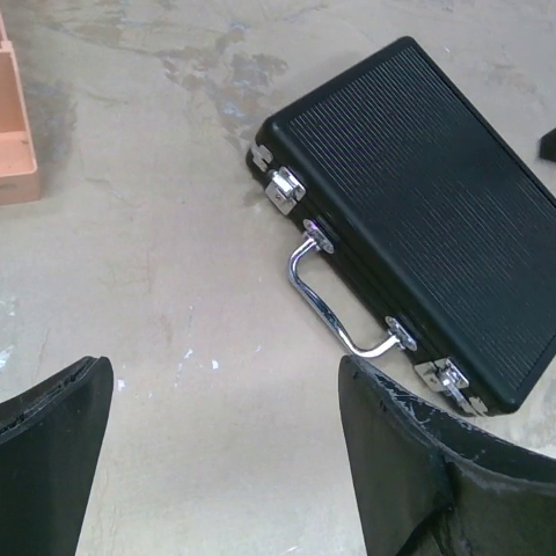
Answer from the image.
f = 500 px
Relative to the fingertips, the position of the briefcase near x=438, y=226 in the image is higher.
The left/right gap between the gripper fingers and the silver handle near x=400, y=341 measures 13.2 centimeters right.
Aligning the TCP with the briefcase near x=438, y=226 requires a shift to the right.
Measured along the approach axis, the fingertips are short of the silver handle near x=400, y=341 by 15.8 centimeters.
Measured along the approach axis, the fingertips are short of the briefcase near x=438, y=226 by 22.7 centimeters.
